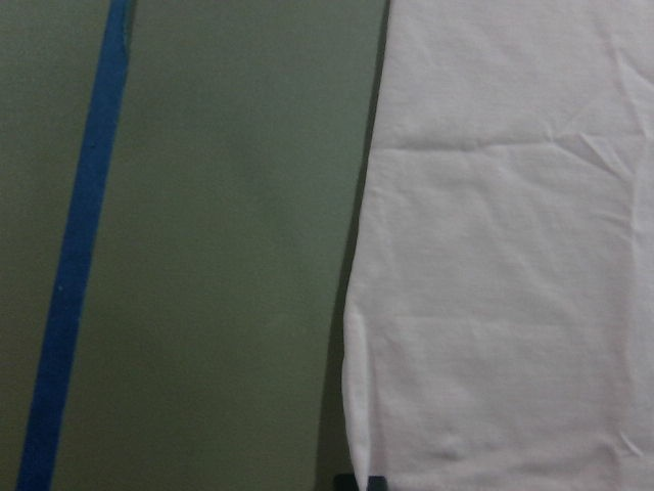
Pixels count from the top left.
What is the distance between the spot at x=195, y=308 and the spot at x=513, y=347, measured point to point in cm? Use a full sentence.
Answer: Going straight from the spot at x=195, y=308 to the spot at x=513, y=347 covers 11.5 centimeters.
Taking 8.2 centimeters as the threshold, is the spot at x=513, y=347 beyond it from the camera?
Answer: yep
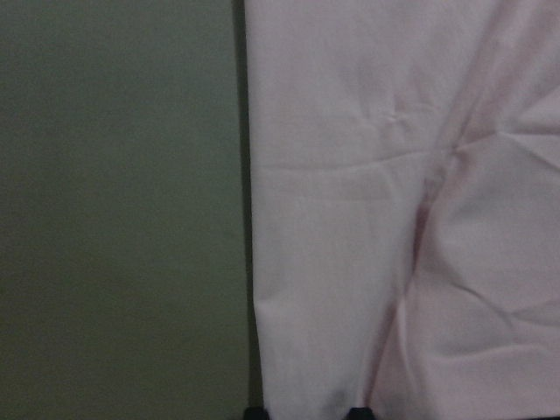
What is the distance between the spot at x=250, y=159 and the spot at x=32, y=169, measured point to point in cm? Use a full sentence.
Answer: Going straight from the spot at x=250, y=159 to the spot at x=32, y=169 covers 8.5 centimeters.
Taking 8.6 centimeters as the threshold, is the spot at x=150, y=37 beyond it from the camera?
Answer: yep
